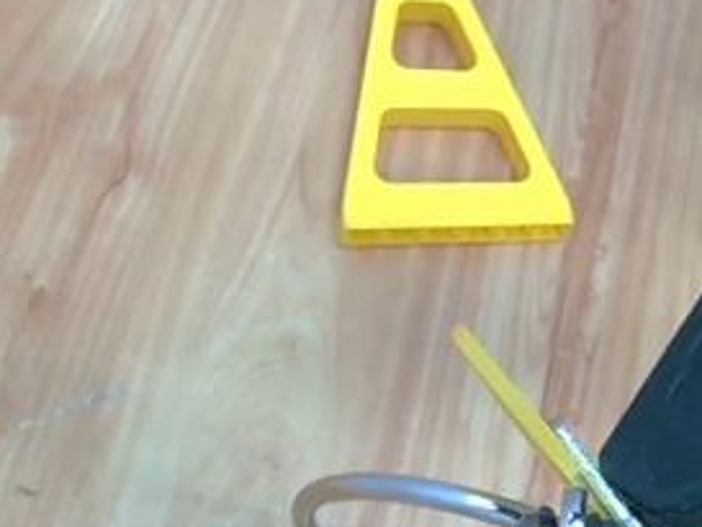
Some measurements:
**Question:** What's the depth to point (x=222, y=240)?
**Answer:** About 45.2 cm

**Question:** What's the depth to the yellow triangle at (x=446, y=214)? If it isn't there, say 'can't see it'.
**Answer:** About 45.9 cm

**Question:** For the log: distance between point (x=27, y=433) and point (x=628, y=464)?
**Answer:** About 31.0 cm

